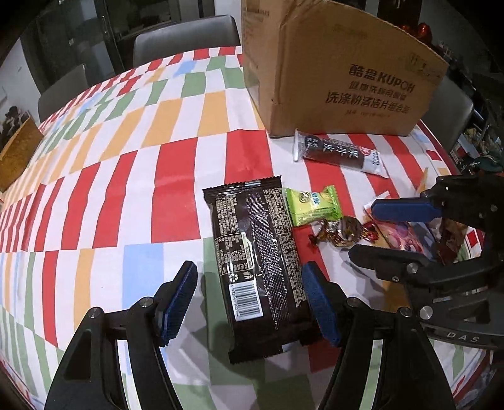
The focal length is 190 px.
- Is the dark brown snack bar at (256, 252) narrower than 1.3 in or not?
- No.
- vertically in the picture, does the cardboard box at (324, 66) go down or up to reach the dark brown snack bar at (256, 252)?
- Down.
